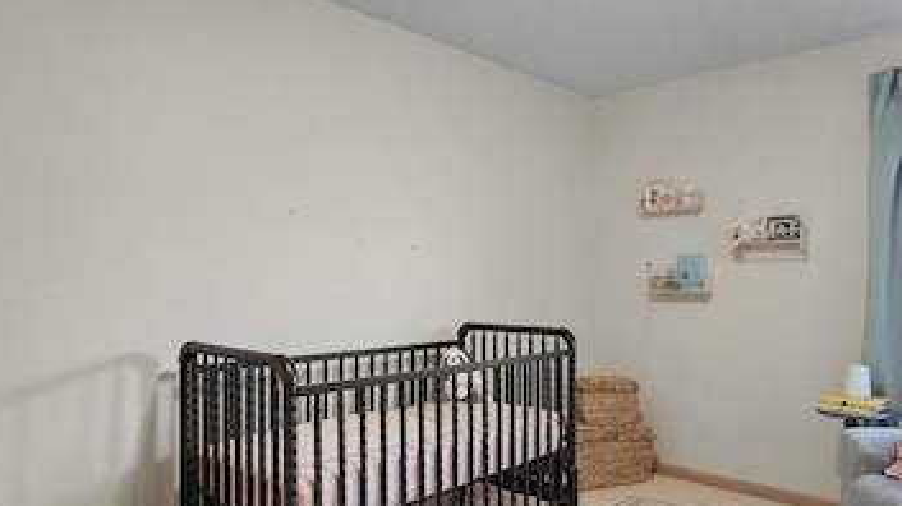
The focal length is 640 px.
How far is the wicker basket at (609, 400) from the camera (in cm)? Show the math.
Edge pixels: (577, 400), (639, 400)
True size ≈ 36.0 cm
Size in the image = 639 − 577 = 62 px
Distance from the camera = focal length × true size / size in the image = 640 × 36.0 / 62 = 371.6 cm
